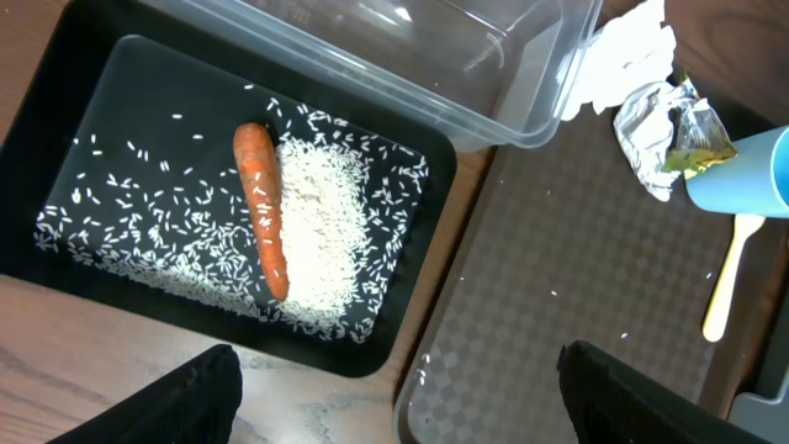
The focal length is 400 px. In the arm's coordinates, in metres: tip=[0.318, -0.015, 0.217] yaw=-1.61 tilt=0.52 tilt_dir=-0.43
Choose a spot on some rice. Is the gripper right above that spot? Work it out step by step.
Rice: pixel (328, 222)
Going straight down, the gripper lands at: (333, 272)
Offset right in the image ≈ -0.005 m
Offset up in the image ≈ 0.039 m
Image right, in the arm's axes = (cos(yaw), sin(yaw)) = (cos(-1.61), sin(-1.61)) = (-0.039, -0.999)
Image up, in the arm's axes = (-sin(yaw), cos(yaw)) = (0.999, -0.039)
Move = offset right × image right + offset up × image up = -0.005 × (-0.039, -0.999) + 0.039 × (0.999, -0.039) = (0.039, 0.003) m
Target = tip + move = (0.318, -0.015) + (0.039, 0.003) = (0.357, -0.012) m
Distance to move = √(0.039² + 0.003²) = 0.039 m
Lined up (within 0.02 m)? 0.039 ≥ 0.02, so no
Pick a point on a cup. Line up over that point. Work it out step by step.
Cup: pixel (744, 173)
Going straight down, the gripper lands at: (333, 272)
Offset right in the image ≈ 0.316 m
Offset up in the image ≈ 0.082 m
Image right, in the arm's axes = (cos(yaw), sin(yaw)) = (cos(-1.61), sin(-1.61)) = (-0.039, -0.999)
Image up, in the arm's axes = (-sin(yaw), cos(yaw)) = (0.999, -0.039)
Move = offset right × image right + offset up × image up = 0.316 × (-0.039, -0.999) + 0.082 × (0.999, -0.039) = (0.070, -0.319) m
Target = tip + move = (0.318, -0.015) + (0.070, -0.319) = (0.388, -0.334) m
Distance to move = √(0.070² + (-0.319)²) = 0.327 m
Lined up already (within 0.02 m)? 0.327 ≥ 0.02, so no
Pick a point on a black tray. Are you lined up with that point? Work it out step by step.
Black tray: pixel (160, 100)
Going straight down, the gripper lands at: (333, 272)
Offset right in the image ≈ -0.126 m
Offset up in the image ≈ 0.125 m
Image right, in the arm's axes = (cos(yaw), sin(yaw)) = (cos(-1.61), sin(-1.61)) = (-0.039, -0.999)
Image up, in the arm's axes = (-sin(yaw), cos(yaw)) = (0.999, -0.039)
Move = offset right × image right + offset up × image up = -0.126 × (-0.039, -0.999) + 0.125 × (0.999, -0.039) = (0.130, 0.121) m
Target = tip + move = (0.318, -0.015) + (0.130, 0.121) = (0.448, 0.106) m
Distance to move = √(0.130² + 0.121²) = 0.178 m
Lined up (within 0.02 m)? 0.178 ≥ 0.02, so no
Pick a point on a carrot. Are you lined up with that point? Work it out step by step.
Carrot: pixel (260, 211)
Going straight down, the gripper lands at: (333, 272)
Offset right in the image ≈ -0.052 m
Offset up in the image ≈ 0.045 m
Image right, in the arm's axes = (cos(yaw), sin(yaw)) = (cos(-1.61), sin(-1.61)) = (-0.039, -0.999)
Image up, in the arm's axes = (-sin(yaw), cos(yaw)) = (0.999, -0.039)
Move = offset right × image right + offset up × image up = -0.052 × (-0.039, -0.999) + 0.045 × (0.999, -0.039) = (0.047, 0.050) m
Target = tip + move = (0.318, -0.015) + (0.047, 0.050) = (0.365, 0.035) m
Distance to move = √(0.047² + 0.050²) = 0.069 m
Lined up (within 0.02 m)? 0.069 ≥ 0.02, so no
